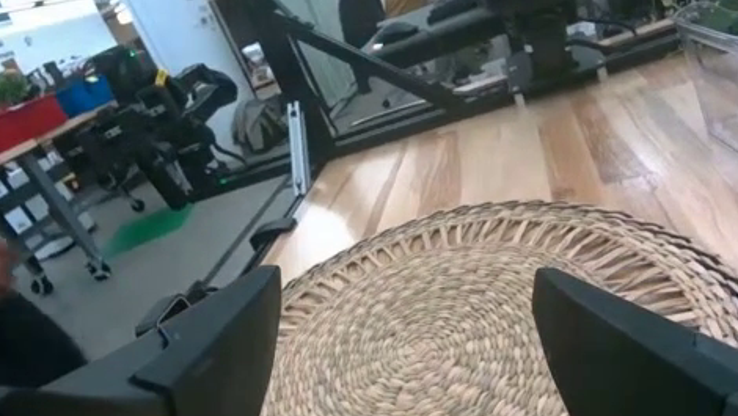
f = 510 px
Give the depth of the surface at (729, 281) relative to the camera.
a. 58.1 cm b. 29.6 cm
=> b
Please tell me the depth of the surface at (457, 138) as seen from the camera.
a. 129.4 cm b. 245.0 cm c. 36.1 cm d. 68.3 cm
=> d
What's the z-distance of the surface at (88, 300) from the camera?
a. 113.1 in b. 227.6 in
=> a
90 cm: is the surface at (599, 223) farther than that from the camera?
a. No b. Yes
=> a
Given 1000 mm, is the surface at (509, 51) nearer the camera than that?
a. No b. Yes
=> b
